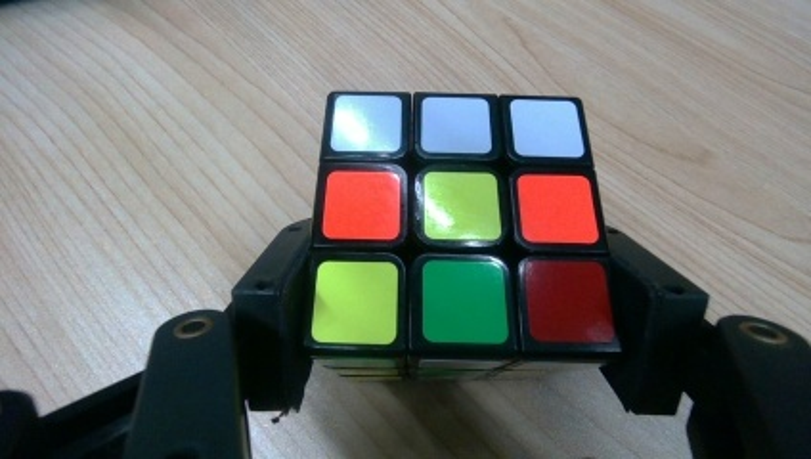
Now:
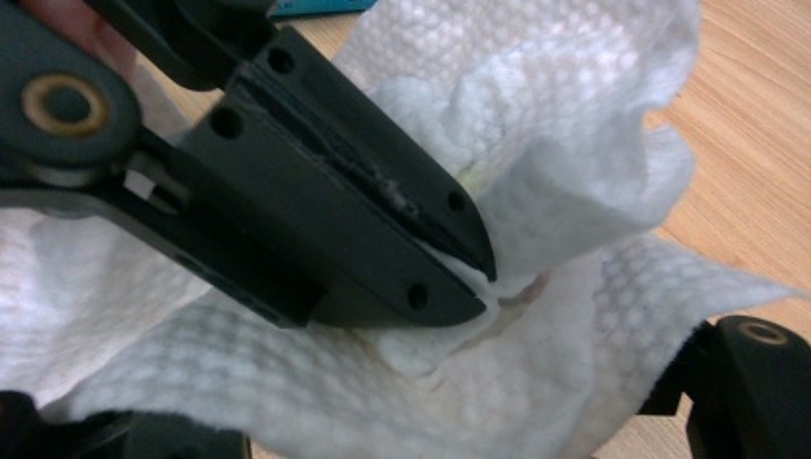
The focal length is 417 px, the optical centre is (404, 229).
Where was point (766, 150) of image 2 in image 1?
[732, 29]
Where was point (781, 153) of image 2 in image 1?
[750, 31]
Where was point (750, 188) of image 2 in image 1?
[717, 73]
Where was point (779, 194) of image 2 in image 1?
[750, 75]
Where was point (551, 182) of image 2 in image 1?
out of view
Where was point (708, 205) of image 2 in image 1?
[670, 98]
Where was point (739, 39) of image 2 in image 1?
out of view
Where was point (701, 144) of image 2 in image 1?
[657, 33]
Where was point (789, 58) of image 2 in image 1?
out of view
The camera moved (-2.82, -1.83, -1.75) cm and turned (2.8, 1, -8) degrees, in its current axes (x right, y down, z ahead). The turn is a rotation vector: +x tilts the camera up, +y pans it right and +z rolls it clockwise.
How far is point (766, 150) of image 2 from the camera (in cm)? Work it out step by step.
In image 1: (732, 29)
Lens distortion: small
Without the rotation = (732, 29) rotated by (-2.8, -1, 8) degrees = (737, 101)
Shift in y = 101 - 150 = -49 px
Pixels from centre = 101 - 229 = -128 px
Depth = (focal length · move down - pixels from centre · move ahead) / shift = (417 · (-1.83) - (-128) · (-1.75)) / (-49) = (-763.11 - 224) / (-49) = -987.11 / (-49) = 20.1 cm
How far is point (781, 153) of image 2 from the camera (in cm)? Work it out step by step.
In image 1: (750, 31)
Lens distortion: small
Without the rotation = (750, 31) rotated by (-2.8, -1, 8) degrees = (754, 105)
Shift in y = 105 - 153 = -48 px
Pixels from centre = 105 - 229 = -124 px
Depth = (focal length · move down - pixels from centre · move ahead) / shift = (417 · (-1.83) - (-124) · (-1.75)) / (-48) = (-763.11 - 217) / (-48) = -980.11 / (-48) = 20.4 cm
